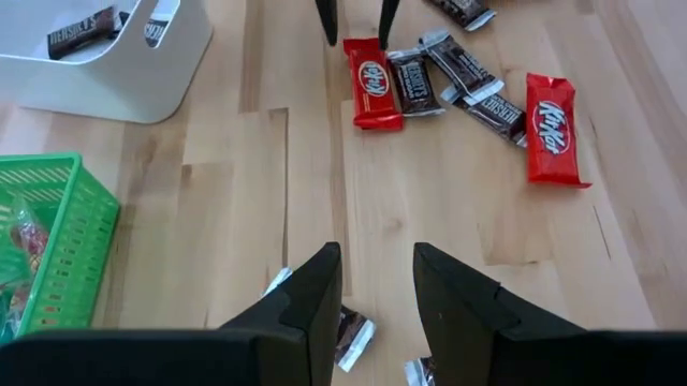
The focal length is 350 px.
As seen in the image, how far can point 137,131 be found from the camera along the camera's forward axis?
0.296 meters

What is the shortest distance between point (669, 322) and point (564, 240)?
0.069m

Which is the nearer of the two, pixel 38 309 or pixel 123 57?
pixel 38 309

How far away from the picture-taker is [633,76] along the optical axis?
26.3cm

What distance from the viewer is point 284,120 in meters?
0.283

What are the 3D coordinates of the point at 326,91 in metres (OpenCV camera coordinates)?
(-0.016, -0.087, 0.289)

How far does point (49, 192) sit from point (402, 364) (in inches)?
10.97

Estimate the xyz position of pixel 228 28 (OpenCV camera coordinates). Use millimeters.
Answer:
(-113, -161, 330)

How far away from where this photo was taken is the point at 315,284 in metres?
0.076

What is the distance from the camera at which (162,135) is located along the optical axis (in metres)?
0.291

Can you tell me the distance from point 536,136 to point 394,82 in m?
0.115

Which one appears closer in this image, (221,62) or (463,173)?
(463,173)

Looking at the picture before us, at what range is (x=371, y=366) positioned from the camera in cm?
21.0

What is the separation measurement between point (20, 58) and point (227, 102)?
0.434ft

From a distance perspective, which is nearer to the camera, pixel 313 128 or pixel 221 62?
pixel 313 128

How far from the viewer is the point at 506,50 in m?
0.285

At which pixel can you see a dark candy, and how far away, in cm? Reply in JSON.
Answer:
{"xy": [352, 329], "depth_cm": 21.2}

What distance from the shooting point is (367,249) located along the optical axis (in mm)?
237
